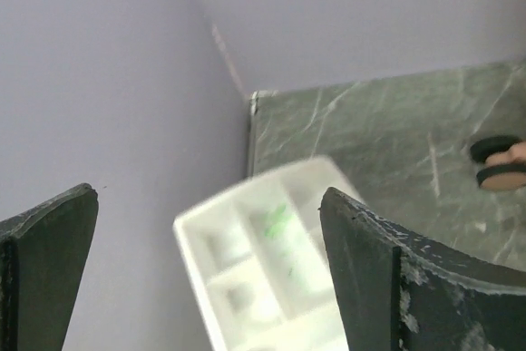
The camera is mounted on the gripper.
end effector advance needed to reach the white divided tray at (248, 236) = 9.0 cm
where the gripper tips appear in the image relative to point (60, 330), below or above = above
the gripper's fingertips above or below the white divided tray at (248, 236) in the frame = above
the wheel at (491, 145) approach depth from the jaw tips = 20.4 cm
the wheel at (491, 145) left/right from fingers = 31.4 cm to the right
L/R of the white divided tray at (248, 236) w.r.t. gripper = right
